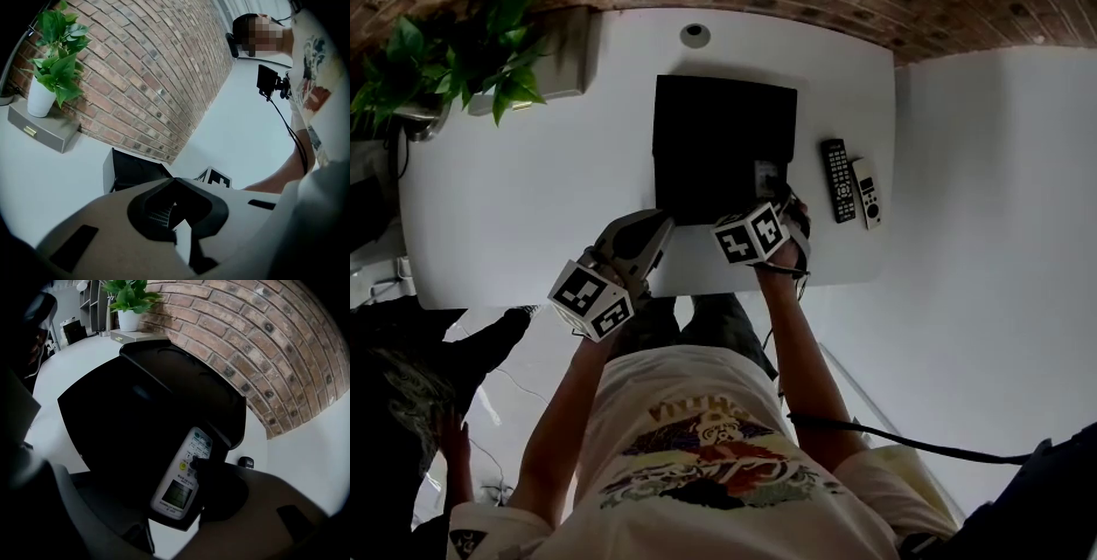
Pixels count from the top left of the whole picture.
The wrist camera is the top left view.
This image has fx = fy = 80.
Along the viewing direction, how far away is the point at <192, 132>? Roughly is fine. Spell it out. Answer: Eighty-three centimetres
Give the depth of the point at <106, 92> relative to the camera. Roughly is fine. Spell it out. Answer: Twenty-eight centimetres
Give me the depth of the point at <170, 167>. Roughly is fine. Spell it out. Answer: Sixty-seven centimetres
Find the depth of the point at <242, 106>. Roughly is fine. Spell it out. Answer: Sixty-six centimetres
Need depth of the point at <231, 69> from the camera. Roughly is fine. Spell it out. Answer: Eighty-five centimetres
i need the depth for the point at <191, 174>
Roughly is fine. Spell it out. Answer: Seventy centimetres
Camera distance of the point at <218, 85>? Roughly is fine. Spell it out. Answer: Seventy-eight centimetres
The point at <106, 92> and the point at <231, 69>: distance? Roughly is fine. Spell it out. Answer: One hundred fifty-one centimetres
